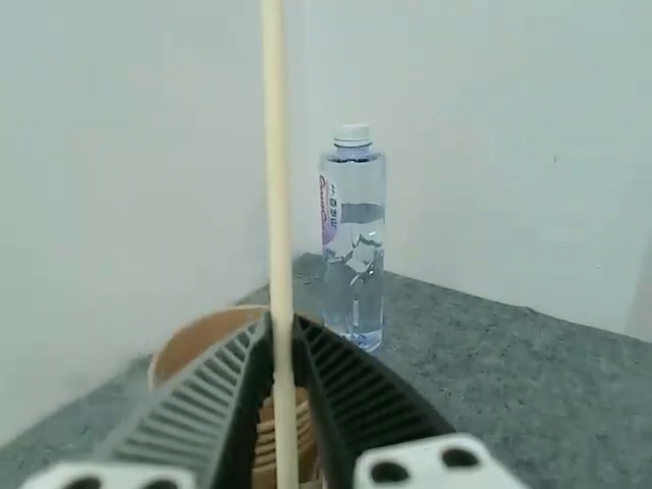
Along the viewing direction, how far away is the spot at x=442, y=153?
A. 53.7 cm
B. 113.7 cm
A
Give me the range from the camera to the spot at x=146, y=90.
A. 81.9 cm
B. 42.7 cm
B
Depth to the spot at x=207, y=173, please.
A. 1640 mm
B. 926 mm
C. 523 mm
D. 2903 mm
C
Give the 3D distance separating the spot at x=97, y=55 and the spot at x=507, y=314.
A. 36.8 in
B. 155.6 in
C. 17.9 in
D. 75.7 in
C
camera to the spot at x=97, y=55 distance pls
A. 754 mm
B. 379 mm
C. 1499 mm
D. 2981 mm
B
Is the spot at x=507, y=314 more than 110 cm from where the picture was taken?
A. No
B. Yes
A
